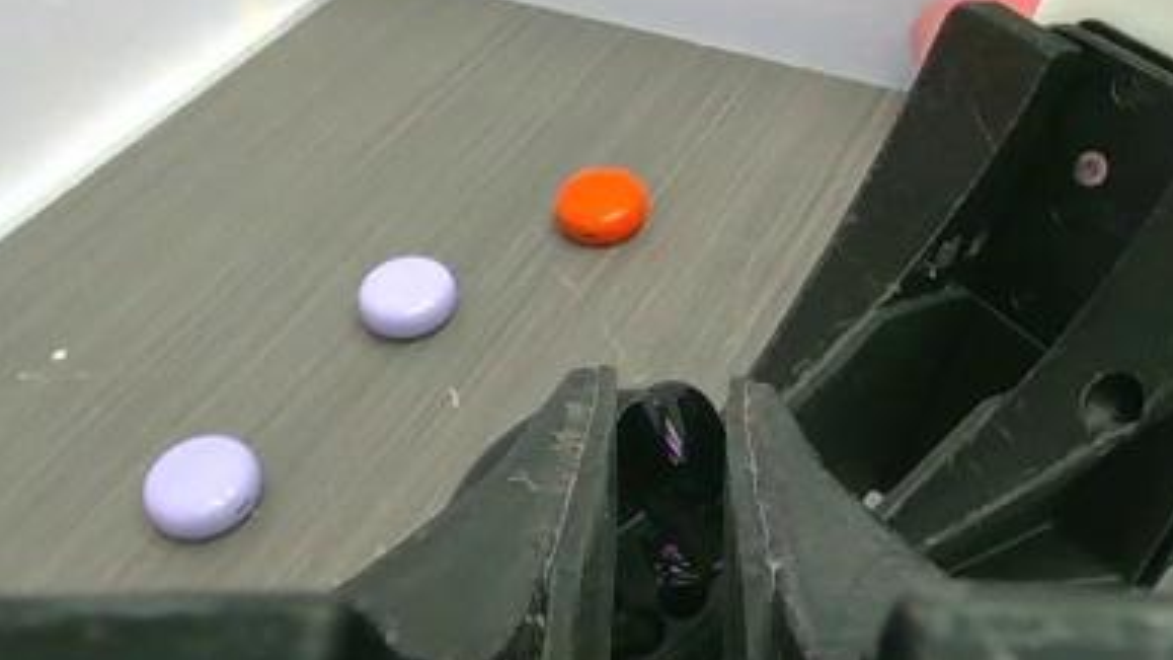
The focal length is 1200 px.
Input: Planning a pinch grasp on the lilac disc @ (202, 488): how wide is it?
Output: About 4.9 cm across.
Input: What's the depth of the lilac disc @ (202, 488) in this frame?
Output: Approximately 50.6 cm.
